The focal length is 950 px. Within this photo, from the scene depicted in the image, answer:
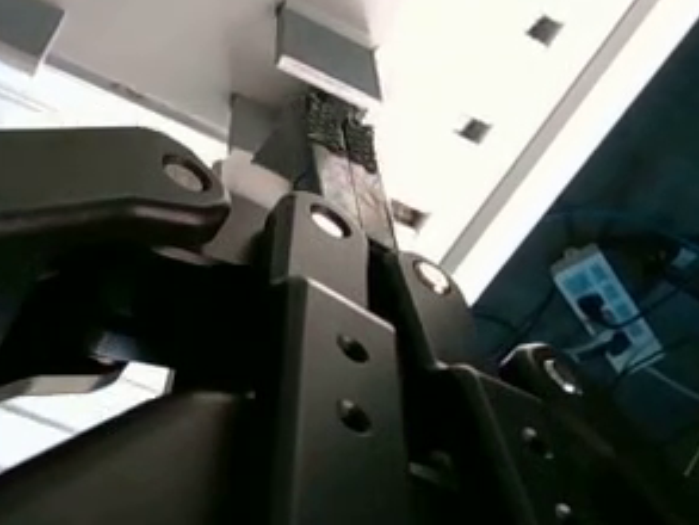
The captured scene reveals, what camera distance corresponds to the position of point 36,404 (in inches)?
15.74

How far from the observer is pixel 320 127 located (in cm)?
16.9

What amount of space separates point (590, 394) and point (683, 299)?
1.338m

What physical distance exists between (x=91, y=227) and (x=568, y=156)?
0.873 feet

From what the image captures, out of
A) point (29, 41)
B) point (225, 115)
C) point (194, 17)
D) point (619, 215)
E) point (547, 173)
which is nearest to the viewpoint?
point (29, 41)

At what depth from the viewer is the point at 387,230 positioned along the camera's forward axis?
0.147m

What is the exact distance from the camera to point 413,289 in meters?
0.132

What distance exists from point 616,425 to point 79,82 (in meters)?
0.243

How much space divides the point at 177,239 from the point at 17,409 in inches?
12.57

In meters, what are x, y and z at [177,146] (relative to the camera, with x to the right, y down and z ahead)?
(-0.022, -0.015, 0.122)

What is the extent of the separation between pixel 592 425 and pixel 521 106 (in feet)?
0.737

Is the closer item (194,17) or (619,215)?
(194,17)

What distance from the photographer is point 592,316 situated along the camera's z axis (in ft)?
4.691

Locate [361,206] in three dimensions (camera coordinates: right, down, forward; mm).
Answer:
(2, -8, 148)

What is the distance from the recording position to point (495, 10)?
314mm

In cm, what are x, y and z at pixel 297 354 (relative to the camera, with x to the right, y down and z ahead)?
(-0.5, 0.9, 9.4)

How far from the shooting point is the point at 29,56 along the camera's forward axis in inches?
10.54

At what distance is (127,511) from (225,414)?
0.063 feet

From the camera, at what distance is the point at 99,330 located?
11.1cm

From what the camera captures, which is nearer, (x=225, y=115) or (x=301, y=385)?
(x=301, y=385)

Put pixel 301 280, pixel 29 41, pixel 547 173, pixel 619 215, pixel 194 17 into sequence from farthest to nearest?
pixel 619 215 > pixel 547 173 > pixel 194 17 > pixel 29 41 > pixel 301 280

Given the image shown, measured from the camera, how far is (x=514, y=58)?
0.324m

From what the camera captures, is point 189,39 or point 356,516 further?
point 189,39
